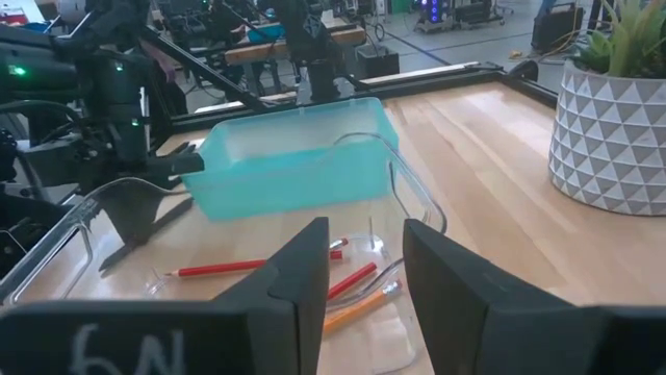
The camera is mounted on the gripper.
Input: How far is the spot at pixel (x=439, y=183) from me, looking through this camera, in m? Number only.
Output: 0.409
Input: How far is the spot at pixel (x=465, y=214) from where the picture was taken, in m? Number only.
Output: 0.352
Input: Determine whether the spot at pixel (x=563, y=335) is positioned at a distance of less than 0.02 metres from the camera. Answer yes or no.
Output: no
Input: Estimate the camera's range to the spot at pixel (x=636, y=115). [m] Number only.
Output: 0.273
Input: Which one is farther, camera-wise: the spot at pixel (x=377, y=326) or the spot at pixel (x=470, y=184)?
Output: spot at pixel (x=470, y=184)
Input: depth from camera for the spot at pixel (x=270, y=244)
[m] Number only.
Output: 0.356
Input: Q: distance between the spot at pixel (x=470, y=184) and the spot at pixel (x=439, y=183), in m? Number only.
Output: 0.035
